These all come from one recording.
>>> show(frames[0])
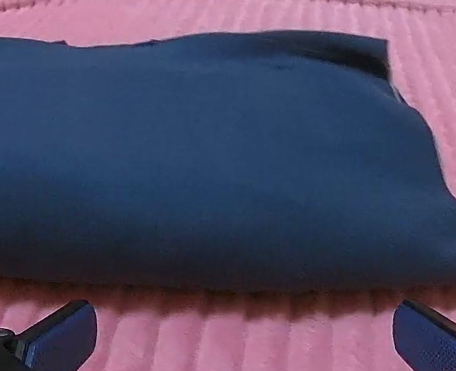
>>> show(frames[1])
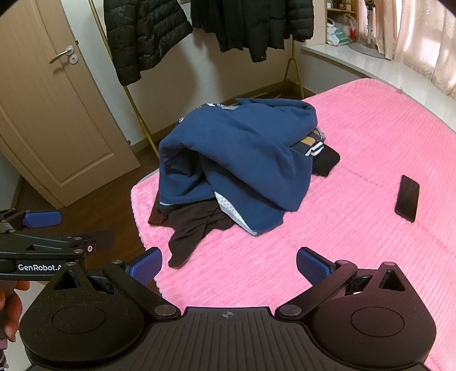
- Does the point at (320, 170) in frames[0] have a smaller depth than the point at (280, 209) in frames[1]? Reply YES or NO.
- YES
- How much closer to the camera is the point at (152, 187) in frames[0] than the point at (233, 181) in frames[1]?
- 295 mm
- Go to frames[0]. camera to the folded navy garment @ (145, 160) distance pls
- 210 mm
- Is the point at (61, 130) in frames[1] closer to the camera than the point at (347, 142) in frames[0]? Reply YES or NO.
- NO
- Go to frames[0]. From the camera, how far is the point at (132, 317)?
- 198 mm
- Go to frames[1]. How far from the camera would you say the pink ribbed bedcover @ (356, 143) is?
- 628 mm
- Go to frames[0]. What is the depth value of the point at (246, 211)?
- 199 mm
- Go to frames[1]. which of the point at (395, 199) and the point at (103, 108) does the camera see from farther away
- the point at (103, 108)
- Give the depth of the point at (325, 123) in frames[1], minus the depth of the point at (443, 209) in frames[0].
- 496 mm
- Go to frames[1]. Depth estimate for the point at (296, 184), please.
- 525 mm
